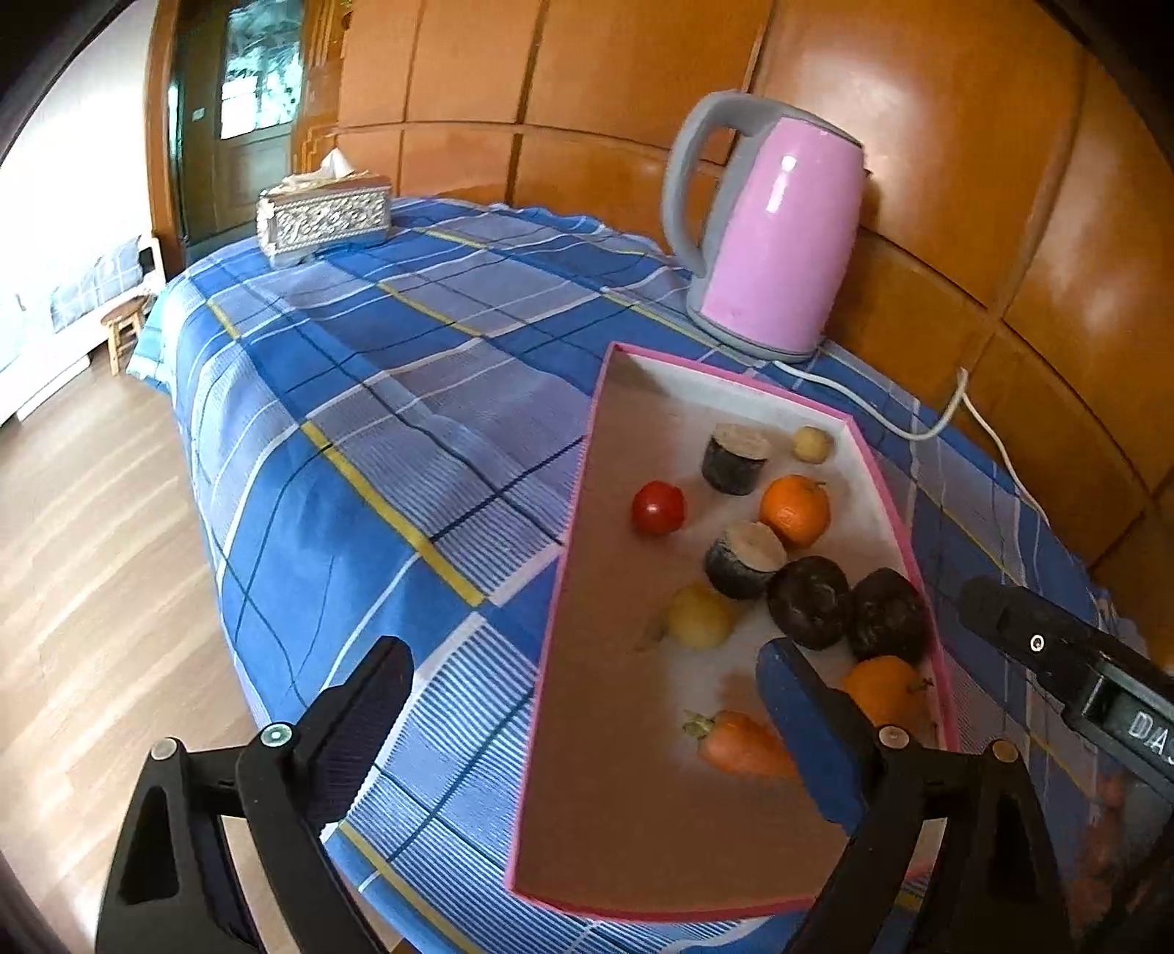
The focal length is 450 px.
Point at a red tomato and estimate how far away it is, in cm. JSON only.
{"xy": [658, 505], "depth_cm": 19.9}
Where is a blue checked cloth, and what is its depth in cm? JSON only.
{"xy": [381, 412], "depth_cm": 23.9}
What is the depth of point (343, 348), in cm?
28.0
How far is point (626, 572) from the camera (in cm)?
19.5
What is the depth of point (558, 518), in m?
0.211
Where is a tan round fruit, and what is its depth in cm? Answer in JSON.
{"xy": [813, 445], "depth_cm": 26.5}
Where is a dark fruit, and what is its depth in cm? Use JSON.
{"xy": [808, 594], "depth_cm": 17.6}
